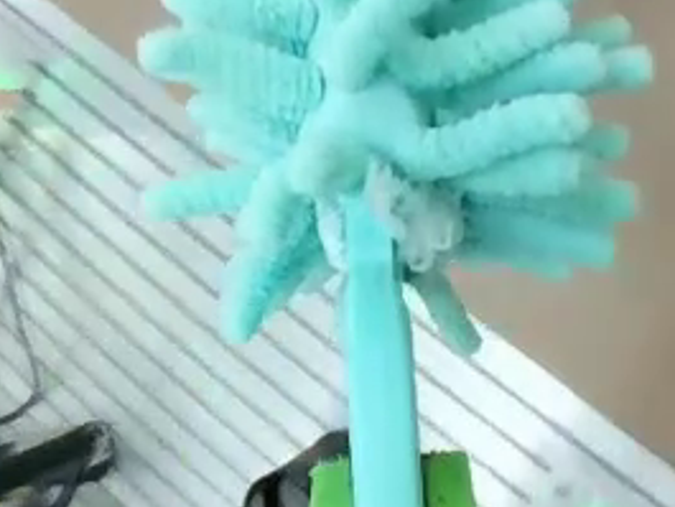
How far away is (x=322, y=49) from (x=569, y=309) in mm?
417

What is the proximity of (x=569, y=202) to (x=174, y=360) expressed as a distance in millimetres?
643

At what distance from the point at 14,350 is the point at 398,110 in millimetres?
801

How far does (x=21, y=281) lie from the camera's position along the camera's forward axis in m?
0.829

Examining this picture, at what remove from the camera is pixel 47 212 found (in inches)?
31.42

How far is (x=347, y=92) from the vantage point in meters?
0.129

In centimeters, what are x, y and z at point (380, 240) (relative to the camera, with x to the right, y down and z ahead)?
(0.6, -0.2, 13.2)

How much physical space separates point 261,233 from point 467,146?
0.034 m

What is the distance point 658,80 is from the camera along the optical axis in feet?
1.574

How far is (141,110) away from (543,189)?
2.055ft

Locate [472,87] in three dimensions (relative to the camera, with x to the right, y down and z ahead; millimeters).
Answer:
(20, -24, 135)

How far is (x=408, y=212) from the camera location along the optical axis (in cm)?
13.1

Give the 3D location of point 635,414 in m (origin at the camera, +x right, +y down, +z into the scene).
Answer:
(0.169, 0.091, 0.504)

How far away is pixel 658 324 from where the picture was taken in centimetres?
49.6

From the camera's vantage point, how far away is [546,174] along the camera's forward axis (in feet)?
0.433

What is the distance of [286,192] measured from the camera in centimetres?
13.6

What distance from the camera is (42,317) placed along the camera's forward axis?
827 mm
